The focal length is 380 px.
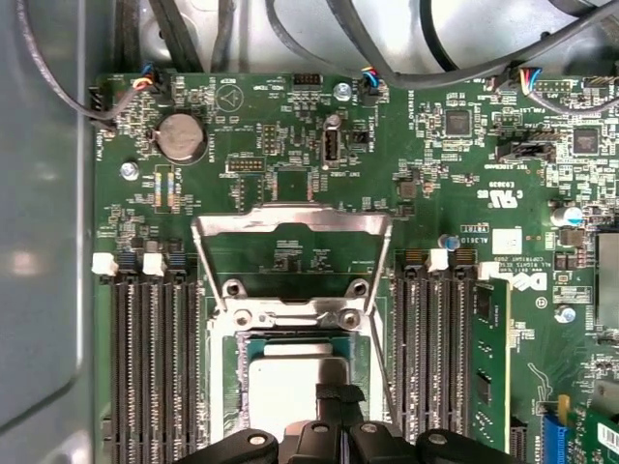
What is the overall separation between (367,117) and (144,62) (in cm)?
11.2

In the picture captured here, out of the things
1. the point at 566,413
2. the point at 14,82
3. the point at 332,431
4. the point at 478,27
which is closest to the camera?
the point at 332,431

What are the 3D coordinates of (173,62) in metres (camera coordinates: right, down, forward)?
(-0.065, -0.083, 0.180)

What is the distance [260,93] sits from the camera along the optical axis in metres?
0.169

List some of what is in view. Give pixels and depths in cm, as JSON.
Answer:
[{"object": "green memory stick", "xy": [487, 358], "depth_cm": 15.0}, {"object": "cpu cover", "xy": [291, 220], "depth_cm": 11.5}, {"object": "coin battery", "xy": [182, 137], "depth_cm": 16.3}]

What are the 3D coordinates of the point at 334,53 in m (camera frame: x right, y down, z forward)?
(0.012, -0.089, 0.184)

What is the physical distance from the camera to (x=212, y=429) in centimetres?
16.8

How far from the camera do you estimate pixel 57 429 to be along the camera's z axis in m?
0.147

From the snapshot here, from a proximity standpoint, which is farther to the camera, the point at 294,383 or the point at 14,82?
the point at 294,383

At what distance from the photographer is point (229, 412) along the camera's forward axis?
0.168 m

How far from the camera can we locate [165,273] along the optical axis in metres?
0.160

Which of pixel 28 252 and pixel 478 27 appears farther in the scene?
pixel 478 27

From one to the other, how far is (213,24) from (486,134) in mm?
141

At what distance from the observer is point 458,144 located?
0.169 m

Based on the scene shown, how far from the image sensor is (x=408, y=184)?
0.167 meters

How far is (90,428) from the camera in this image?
6.60 inches

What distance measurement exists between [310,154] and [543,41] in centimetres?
10.6

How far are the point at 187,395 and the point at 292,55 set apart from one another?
0.165m
